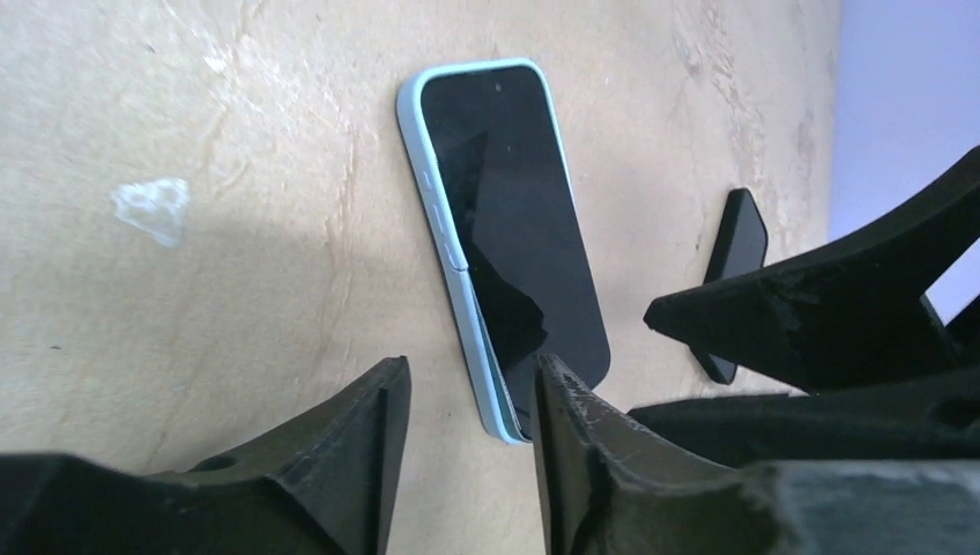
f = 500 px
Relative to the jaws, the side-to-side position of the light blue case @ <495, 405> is 0.7 centimetres right.
